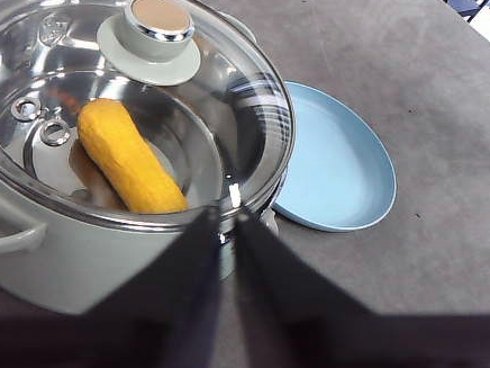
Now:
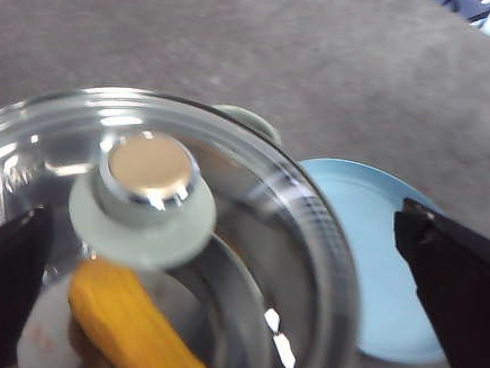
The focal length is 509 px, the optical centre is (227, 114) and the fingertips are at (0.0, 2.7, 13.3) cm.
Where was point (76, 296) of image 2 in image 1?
[84, 120]
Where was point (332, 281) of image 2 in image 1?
[275, 140]
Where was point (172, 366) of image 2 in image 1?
[150, 173]
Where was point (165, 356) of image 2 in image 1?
[146, 166]
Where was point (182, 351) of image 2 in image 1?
[158, 167]
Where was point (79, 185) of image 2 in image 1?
[106, 27]
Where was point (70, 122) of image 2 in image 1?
out of view
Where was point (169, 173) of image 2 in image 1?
[172, 25]
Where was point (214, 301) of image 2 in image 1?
[185, 157]
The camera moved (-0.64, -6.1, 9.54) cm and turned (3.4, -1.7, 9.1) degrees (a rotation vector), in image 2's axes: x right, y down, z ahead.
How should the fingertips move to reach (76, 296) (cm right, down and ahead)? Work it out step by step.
In image 1: (84, 120)
Lens distortion: small
With the camera's turn undone = (84, 120) rotated by (-3.4, 1.7, -9.1) degrees = (105, 171)
Shift in y = 171 - 296 = -125 px
Pixels from centre = 171 - 114 = 57 px
Depth = (focal length * move down - pixels from centre * move ahead) / shift = (509 * (-6.1) - 57 * 9.54) / (-125) = (-3104.9 - 543.78) / (-125) = -3648.68 / (-125) = 29.2 cm
Right of the camera = (x - centre x) * depth / focal length = (76 - 227) * 29.2 / 509 = -8.7 cm
Down from the camera = (y - centre y) * depth / focal length = (296 - 114) * 29.2 / 509 = 10.4 cm
Offset = (right, down, depth) - fingertips = (-8.7, 10.4, 29.2) - (0.0, 2.7, 13.3) = (-8.7, 7.7, 15.9) cm
If I closed now, would that point be between the fingertips? no
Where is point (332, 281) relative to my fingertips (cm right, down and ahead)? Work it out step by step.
In image 1: (275, 140)
Lens distortion: small
With the camera's turn undone = (275, 140) rotated by (-3.4, 1.7, -9.1) degrees = (296, 161)
Shift in y = 161 - 281 = -120 px
Pixels from centre = 161 - 114 = 47 px
Depth = (focal length * move down - pixels from centre * move ahead) / shift = (509 * (-6.1) - 47 * 9.54) / (-120) = (-3104.9 - 448.38) / (-120) = -3553.28 / (-120) = 29.6 cm
Right of the camera = (x - centre x) * depth / focal length = (332 - 227) * 29.6 / 509 = 6.1 cm
Down from the camera = (y - centre y) * depth / focal length = (281 - 114) * 29.6 / 509 = 9.7 cm
Offset = (right, down, depth) - fingertips = (6.1, 9.7, 29.6) - (0.0, 2.7, 13.3) = (6.1, 7.0, 16.3) cm
If I closed now, would that point be between the fingertips? no
